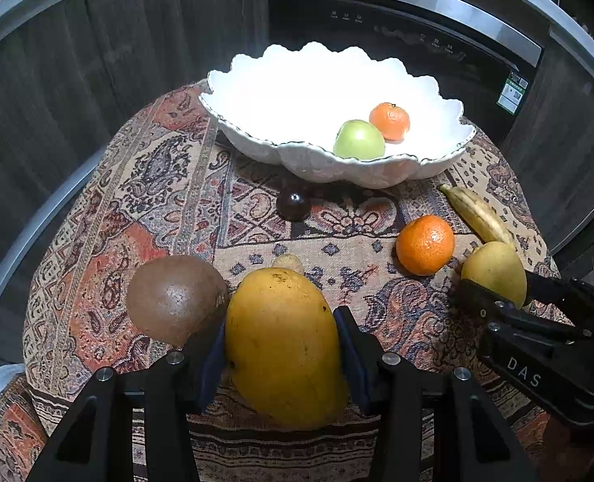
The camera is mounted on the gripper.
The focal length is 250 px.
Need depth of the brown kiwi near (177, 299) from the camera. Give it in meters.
0.11 m
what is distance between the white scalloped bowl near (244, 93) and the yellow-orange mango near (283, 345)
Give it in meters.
0.28 m
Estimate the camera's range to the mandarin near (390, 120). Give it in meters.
0.23 m
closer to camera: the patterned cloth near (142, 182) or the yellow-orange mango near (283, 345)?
the yellow-orange mango
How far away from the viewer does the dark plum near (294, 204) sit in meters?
0.19 m
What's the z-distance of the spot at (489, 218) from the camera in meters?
0.18 m
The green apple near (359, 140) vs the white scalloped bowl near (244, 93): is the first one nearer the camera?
yes
